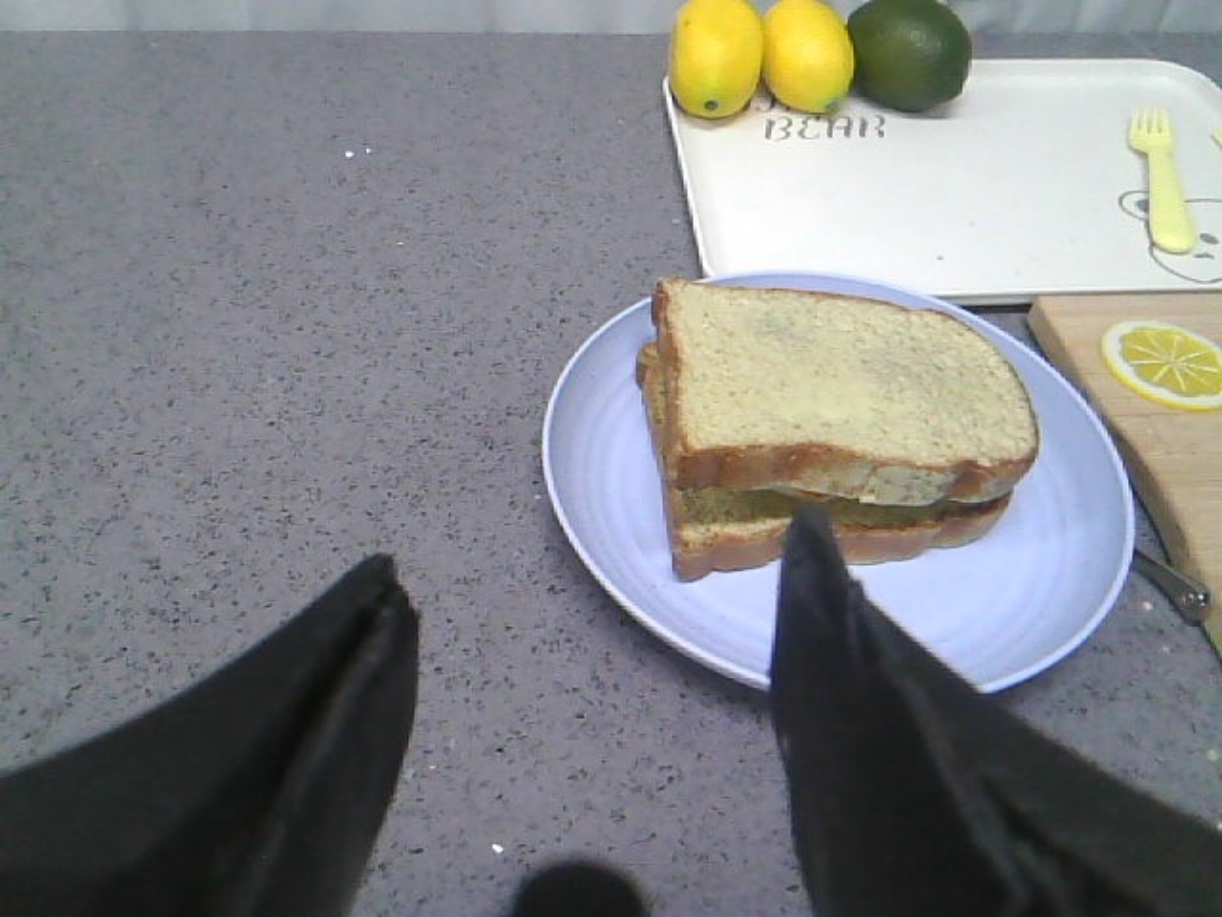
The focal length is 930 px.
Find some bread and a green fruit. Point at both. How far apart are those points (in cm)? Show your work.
Bread: at (825, 392), depth ≈ 34.5 cm
Green fruit: at (909, 42), depth ≈ 59.0 cm
Gap in the image plane ≈ 24.9 cm
Depth gap = 59.0 - 34.5 = 24.5 cm
Straight-line distance = sqrt(gap in the image plane^2 + depth gap^2) = sqrt(24.9^2 + 24.5^2) = 34.9 cm
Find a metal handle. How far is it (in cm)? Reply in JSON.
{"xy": [1190, 597], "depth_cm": 34.7}
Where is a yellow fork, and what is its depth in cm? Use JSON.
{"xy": [1173, 230], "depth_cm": 51.9}
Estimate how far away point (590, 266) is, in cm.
50.5
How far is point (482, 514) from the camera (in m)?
0.38
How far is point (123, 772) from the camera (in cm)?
6.9
